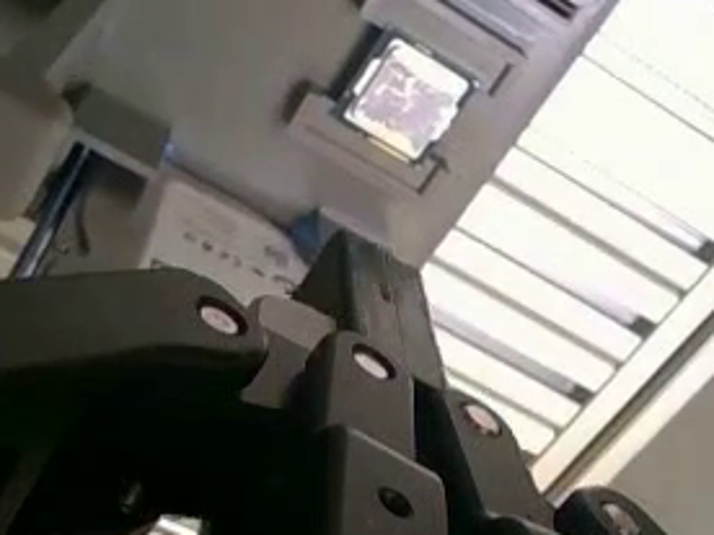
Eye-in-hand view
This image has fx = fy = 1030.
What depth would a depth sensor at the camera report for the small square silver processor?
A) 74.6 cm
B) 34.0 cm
B
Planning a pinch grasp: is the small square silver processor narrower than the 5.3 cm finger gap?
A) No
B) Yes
B
